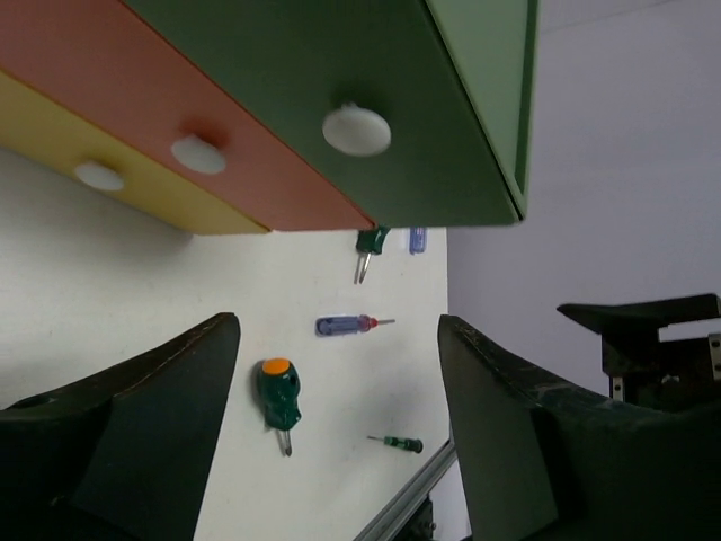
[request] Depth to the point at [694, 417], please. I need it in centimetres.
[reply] 4.1 centimetres
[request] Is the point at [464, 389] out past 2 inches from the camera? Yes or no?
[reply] Yes
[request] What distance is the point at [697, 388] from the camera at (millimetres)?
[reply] 363 millimetres
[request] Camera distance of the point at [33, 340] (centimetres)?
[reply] 22.5 centimetres
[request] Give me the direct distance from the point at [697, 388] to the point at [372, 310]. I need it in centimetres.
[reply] 32.2 centimetres
